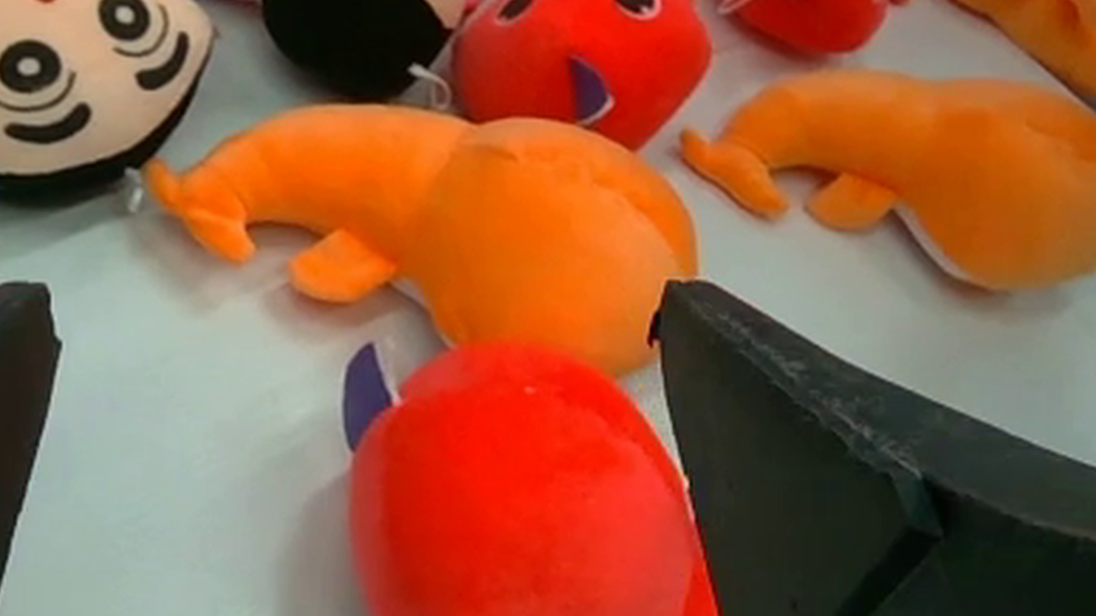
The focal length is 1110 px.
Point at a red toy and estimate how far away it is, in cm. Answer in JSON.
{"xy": [588, 38], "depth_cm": 48.5}
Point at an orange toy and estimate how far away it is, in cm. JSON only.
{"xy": [1015, 185], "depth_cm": 53.8}
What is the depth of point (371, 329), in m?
0.47
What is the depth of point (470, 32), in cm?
53.2
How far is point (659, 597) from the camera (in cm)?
34.1
